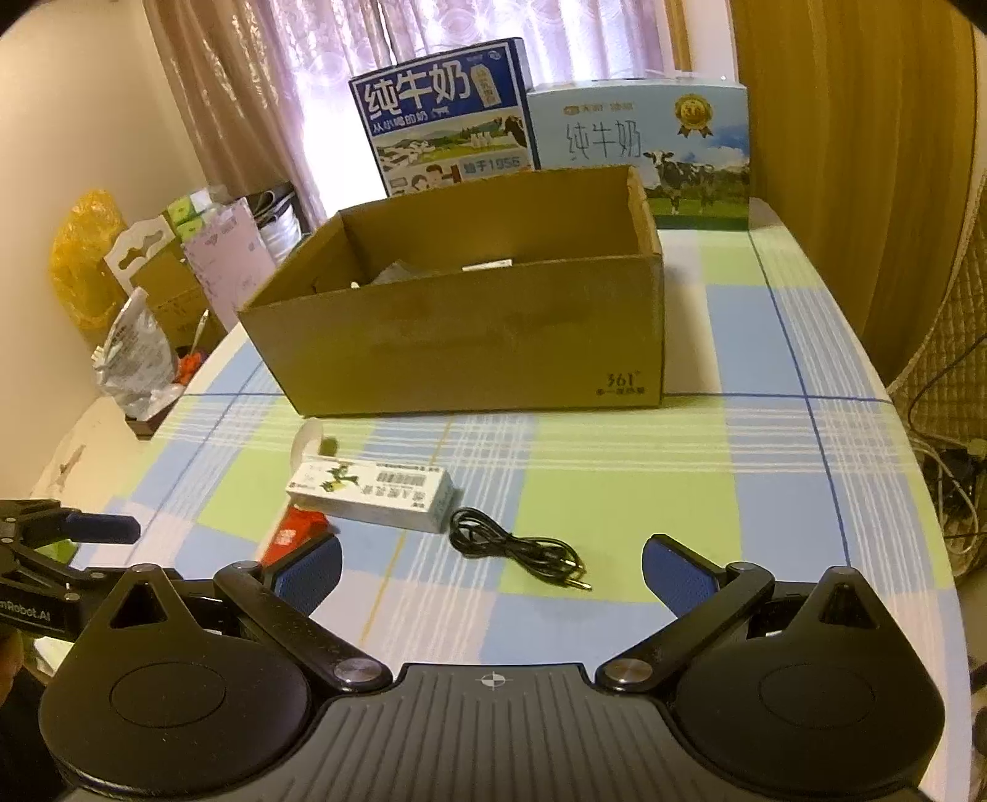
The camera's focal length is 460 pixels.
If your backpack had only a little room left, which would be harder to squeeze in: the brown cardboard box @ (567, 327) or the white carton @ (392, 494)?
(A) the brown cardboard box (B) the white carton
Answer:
(A) the brown cardboard box
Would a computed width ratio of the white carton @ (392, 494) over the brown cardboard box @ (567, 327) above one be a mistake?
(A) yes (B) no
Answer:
(A) yes
